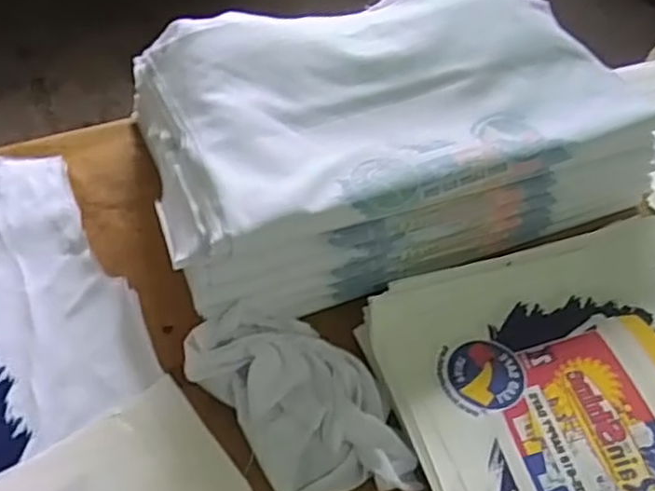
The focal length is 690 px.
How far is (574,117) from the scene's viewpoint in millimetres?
783

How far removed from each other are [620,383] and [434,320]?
0.193 m

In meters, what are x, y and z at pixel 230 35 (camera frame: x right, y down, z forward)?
(-0.115, -0.248, 0.807)

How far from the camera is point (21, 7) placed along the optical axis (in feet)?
8.312

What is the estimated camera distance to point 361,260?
2.383ft

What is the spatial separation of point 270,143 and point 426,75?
214 mm

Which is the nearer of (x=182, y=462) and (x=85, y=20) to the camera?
(x=182, y=462)

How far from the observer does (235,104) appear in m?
0.741

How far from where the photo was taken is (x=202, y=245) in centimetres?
64.5

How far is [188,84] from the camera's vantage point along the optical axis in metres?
0.764

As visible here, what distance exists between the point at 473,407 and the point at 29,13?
2.429m

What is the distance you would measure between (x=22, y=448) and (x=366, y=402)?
31.6 centimetres

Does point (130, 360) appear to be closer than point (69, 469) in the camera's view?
No

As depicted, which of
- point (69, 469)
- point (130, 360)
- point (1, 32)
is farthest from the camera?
point (1, 32)

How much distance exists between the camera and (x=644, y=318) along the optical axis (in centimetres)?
72.9

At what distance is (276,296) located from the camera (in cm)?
70.6

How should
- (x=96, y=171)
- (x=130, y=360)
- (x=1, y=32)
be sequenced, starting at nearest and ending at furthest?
(x=130, y=360), (x=96, y=171), (x=1, y=32)

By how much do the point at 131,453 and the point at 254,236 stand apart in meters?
0.222

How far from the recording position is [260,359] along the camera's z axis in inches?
26.06

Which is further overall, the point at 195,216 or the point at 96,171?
the point at 96,171

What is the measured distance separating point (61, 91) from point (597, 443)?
1994mm

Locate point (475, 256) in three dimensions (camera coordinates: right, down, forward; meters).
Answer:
(0.172, 0.013, 0.797)

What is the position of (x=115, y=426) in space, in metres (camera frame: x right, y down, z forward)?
(-0.194, 0.165, 0.643)
